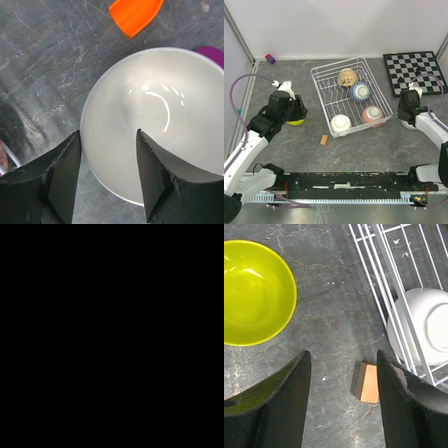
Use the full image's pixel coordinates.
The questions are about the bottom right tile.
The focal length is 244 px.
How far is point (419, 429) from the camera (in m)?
0.063
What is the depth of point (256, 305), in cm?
30.1
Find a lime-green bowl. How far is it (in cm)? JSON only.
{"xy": [239, 292], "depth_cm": 29.5}
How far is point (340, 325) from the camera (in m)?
0.340
